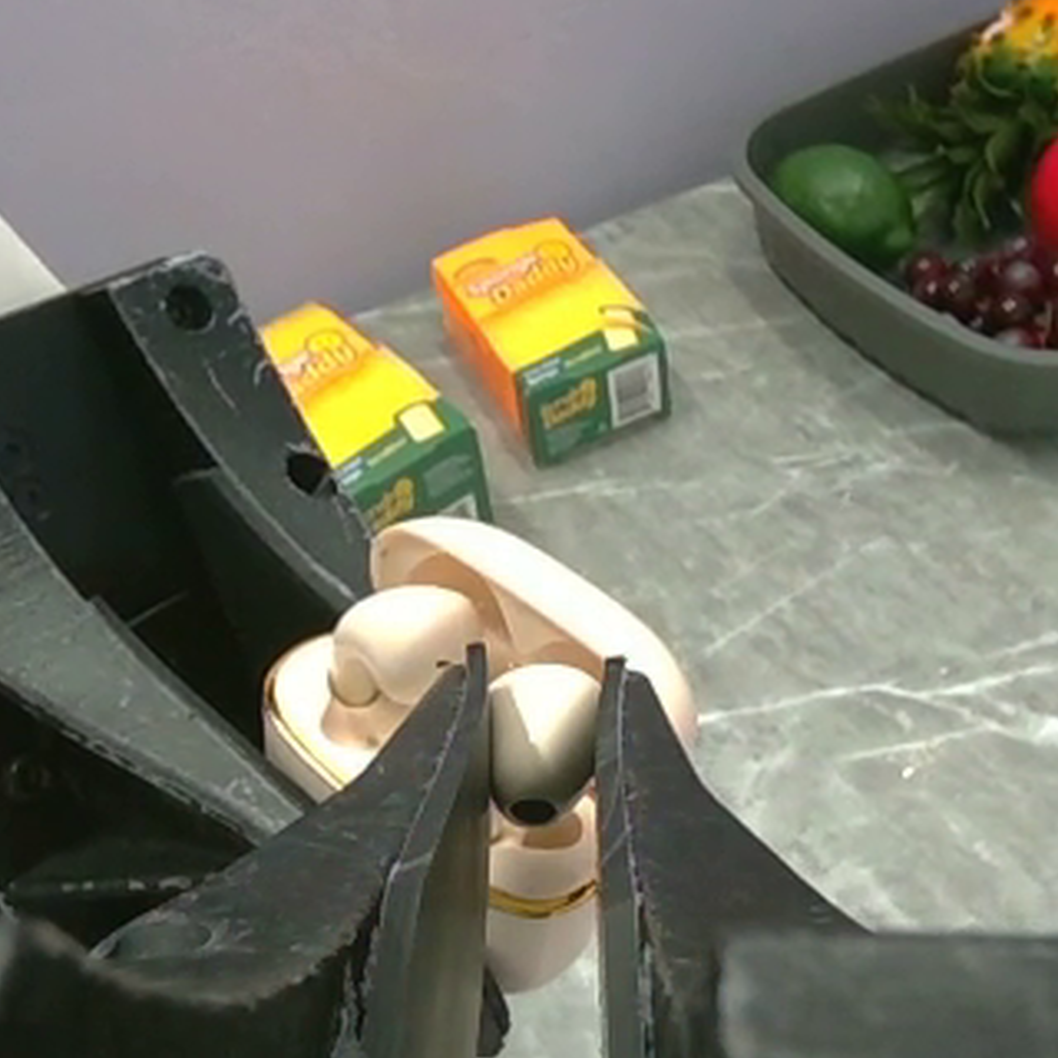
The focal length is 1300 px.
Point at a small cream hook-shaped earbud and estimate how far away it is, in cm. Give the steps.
Pixel: (543, 705)
Opposite edges: (545, 666), (545, 821)
Span in the image = 821 - 666 = 155 px
Actual span ≈ 1.7 cm
Depth = focal length * actual span / span in the image = 1300 * 1.7 / 155 = 14.3 cm
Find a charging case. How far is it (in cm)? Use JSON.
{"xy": [543, 616], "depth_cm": 16.4}
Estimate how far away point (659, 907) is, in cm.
8.1
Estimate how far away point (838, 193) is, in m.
0.64
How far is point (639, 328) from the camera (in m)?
0.60
